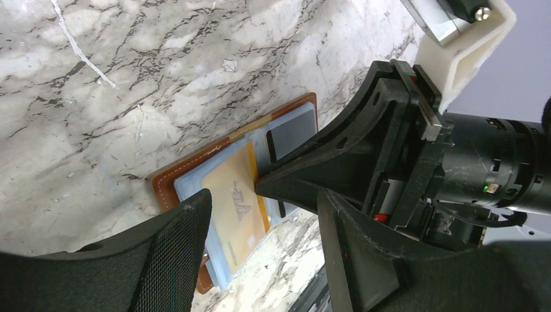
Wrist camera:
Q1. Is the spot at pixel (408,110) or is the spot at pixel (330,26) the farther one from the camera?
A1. the spot at pixel (330,26)

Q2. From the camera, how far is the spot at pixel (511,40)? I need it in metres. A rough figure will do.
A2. 0.49 meters

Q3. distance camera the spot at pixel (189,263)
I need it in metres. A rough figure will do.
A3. 0.11 meters

